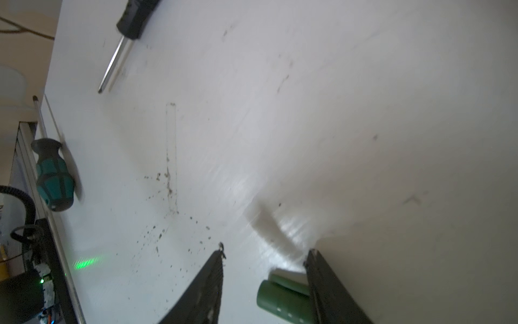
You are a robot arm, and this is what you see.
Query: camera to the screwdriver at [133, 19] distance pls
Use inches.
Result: 6 inches.
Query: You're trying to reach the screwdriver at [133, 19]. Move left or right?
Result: Left.
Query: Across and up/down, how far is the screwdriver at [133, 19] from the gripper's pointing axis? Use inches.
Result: Left 4 inches, then up 5 inches.
